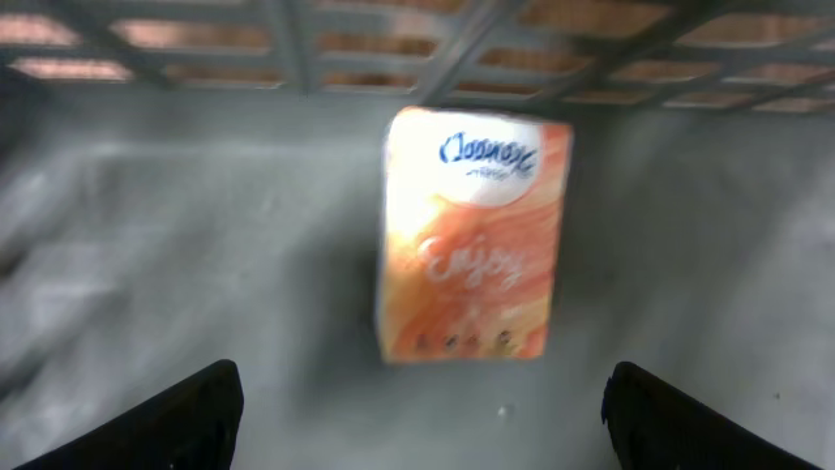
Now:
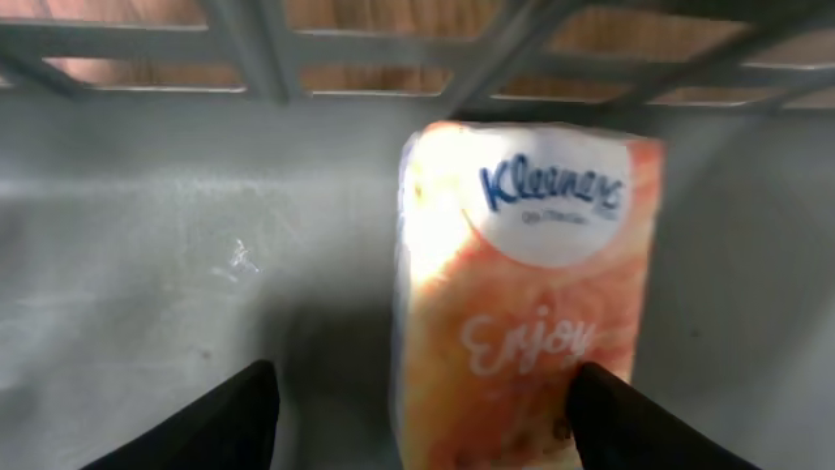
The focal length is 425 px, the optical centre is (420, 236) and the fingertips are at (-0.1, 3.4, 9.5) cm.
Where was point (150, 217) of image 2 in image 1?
[209, 174]
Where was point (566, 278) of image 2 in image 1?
[496, 216]
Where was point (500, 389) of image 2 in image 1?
[450, 294]
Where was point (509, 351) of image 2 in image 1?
[455, 266]
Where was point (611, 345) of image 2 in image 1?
[535, 270]
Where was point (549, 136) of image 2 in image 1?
[484, 118]
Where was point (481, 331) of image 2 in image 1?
[434, 249]
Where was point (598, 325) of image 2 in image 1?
[523, 253]
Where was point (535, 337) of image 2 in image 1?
[477, 258]
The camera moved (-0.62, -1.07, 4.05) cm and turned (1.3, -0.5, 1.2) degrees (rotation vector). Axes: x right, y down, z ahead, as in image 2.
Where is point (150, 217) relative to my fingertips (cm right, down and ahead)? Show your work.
In image 1: (209, 174)
Lens distortion: small
Without the rotation = (209, 174) rotated by (-1.3, 0.5, -1.2) degrees = (213, 188)
Parallax in x = 213 - 150 = 63 px
Pixels from centre = 213 - 420 = -207 px
Depth = (focal length * move right - pixels from centre * move ahead) / parallax = (425 * (-0.62) - (-207) * 4.05) / 63 = (-263.5 - (-838.35)) / 63 = 574.85 / 63 = 9.1 cm
Right of the camera = (x - centre x) * depth / focal length = (150 - 420) * 9.1 / 425 = -5.8 cm
Down from the camera = (y - centre y) * depth / focal length = (217 - 236) * 9.1 / 425 = -0.4 cm
From the fingertips = (right, down, depth) - fingertips = (-5.8, -0.4, 9.1) - (-0.1, 3.4, 9.5) = (-5.7, -3.8, -0.4) cm
Is that point where the fingertips would close? no
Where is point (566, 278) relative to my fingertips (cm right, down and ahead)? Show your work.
In image 1: (496, 216)
Lens distortion: small
Without the rotation = (496, 216) rotated by (-1.3, 0.5, -1.2) degrees = (499, 224)
Parallax in x = 499 - 566 = -67 px
Pixels from centre = 499 - 420 = 79 px
Depth = (focal length * move right - pixels from centre * move ahead) / parallax = (425 * (-0.62) - 79 * 4.05) / (-67) = (-263.5 - 319.95) / (-67) = -583.45 / (-67) = 8.7 cm
Right of the camera = (x - centre x) * depth / focal length = (566 - 420) * 8.7 / 425 = 3.0 cm
Down from the camera = (y - centre y) * depth / focal length = (278 - 236) * 8.7 / 425 = 0.9 cm
From the fingertips = (right, down, depth) - fingertips = (3.0, 0.9, 8.7) - (-0.1, 3.4, 9.5) = (3.1, -2.5, -0.8) cm
Is that point where the fingertips would close? no
